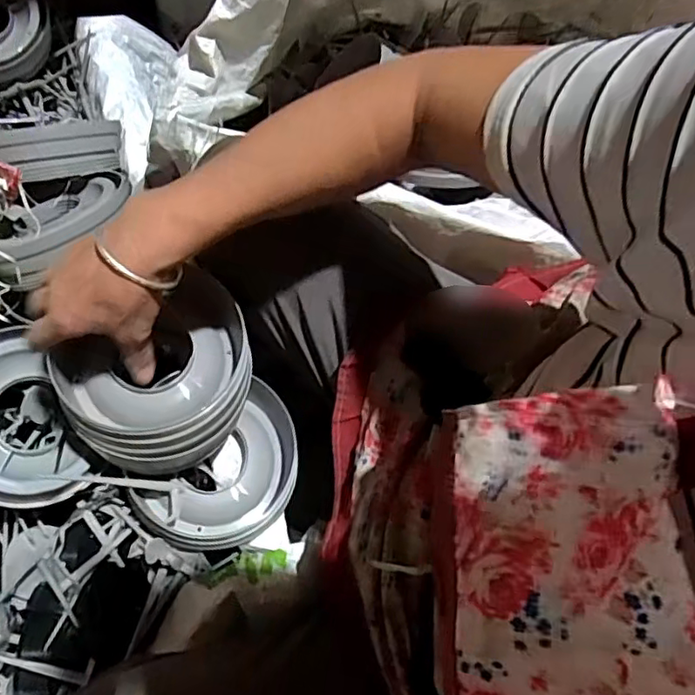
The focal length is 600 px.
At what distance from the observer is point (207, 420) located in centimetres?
51.9

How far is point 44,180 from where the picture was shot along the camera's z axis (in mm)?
567

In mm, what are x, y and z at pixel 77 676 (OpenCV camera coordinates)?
(-220, 264, 467)

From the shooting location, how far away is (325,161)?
0.358 metres

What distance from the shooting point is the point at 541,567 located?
280 millimetres

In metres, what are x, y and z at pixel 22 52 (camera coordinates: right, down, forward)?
(-0.430, -0.389, 0.711)

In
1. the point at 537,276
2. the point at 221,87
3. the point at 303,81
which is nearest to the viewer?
the point at 537,276

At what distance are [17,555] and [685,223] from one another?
0.580 meters

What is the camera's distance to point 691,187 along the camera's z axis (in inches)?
9.06

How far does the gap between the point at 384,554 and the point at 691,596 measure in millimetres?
218

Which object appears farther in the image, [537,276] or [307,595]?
[537,276]

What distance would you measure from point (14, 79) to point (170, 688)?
742 mm

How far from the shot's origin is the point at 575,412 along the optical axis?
27.6 centimetres

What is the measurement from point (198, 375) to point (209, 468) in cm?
11.2

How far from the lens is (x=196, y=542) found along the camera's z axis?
1.750 feet

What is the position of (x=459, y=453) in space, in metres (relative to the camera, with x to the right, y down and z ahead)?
(0.053, 0.054, 0.327)

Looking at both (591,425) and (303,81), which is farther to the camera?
(303,81)

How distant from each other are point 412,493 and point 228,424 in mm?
197

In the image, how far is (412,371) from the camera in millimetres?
470

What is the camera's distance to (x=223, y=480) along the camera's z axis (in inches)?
22.28

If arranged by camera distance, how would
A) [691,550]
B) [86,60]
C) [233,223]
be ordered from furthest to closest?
[86,60] > [233,223] > [691,550]

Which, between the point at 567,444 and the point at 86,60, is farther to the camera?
the point at 86,60

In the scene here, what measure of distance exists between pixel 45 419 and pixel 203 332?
0.651ft
